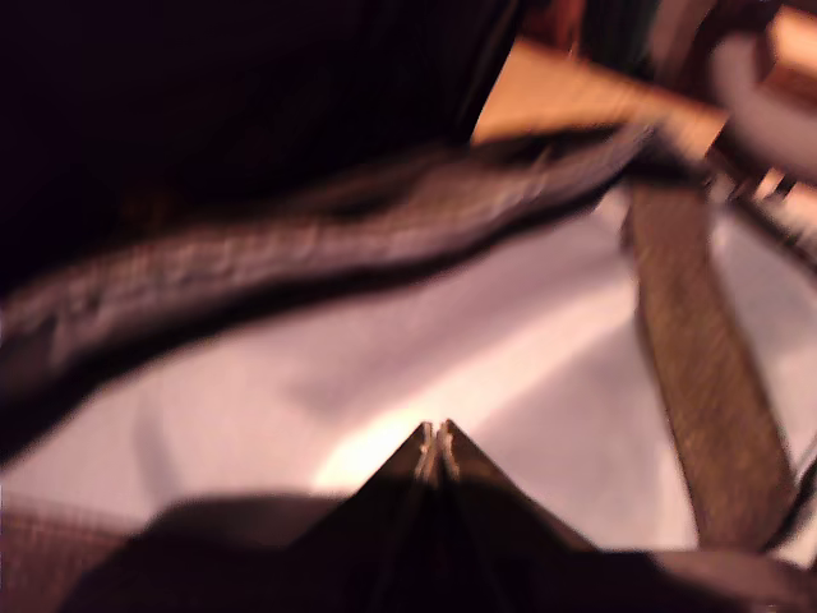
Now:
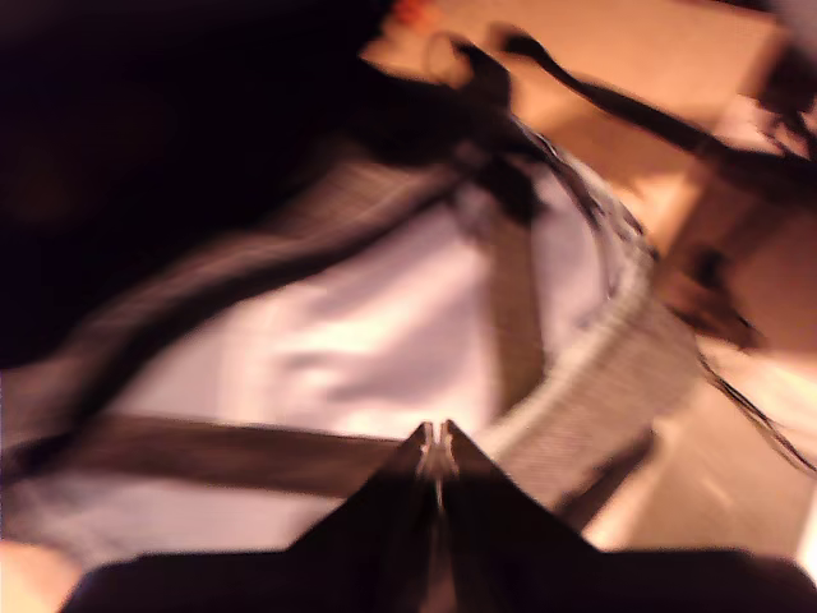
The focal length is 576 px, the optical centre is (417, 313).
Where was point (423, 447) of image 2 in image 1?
on the gripper
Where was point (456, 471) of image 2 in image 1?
on the gripper
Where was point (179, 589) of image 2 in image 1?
on the gripper
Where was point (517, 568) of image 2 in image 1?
on the gripper
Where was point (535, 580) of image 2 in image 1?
on the gripper
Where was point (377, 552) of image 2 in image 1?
on the gripper
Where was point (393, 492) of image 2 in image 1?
on the gripper
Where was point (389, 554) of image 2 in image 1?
on the gripper
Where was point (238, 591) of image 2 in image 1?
on the gripper
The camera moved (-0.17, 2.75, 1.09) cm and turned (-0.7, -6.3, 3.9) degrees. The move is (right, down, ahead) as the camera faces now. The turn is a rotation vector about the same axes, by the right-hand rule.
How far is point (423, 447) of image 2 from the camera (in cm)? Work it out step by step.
Same point in image 1: it moves with the camera, so can't triangulate
Depth by eye ≈ 11.5 cm
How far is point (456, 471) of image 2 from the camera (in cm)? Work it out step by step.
Same point in image 1: it moves with the camera, so can't triangulate
Depth by eye ≈ 10.5 cm
